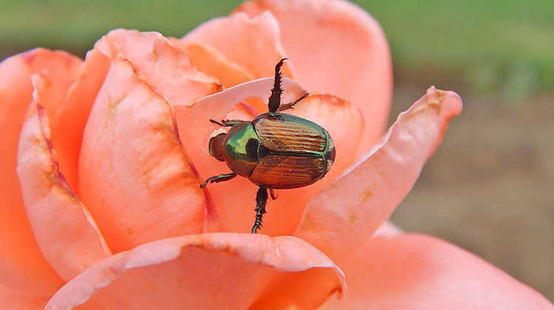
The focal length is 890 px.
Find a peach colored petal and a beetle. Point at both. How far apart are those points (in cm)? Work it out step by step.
Peach colored petal: at (136, 165), depth ≈ 7.8 cm
Beetle: at (272, 150), depth ≈ 9.0 cm
Difference across the image ≈ 1.2 cm
Depth difference = 9.0 - 7.8 = 1.2 cm
Total distance = √(difference across the image² + depth difference²) = √(1.2² + 1.2²) = 1.7 cm
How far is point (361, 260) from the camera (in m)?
0.09
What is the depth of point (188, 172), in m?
0.08
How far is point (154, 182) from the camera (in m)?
0.08
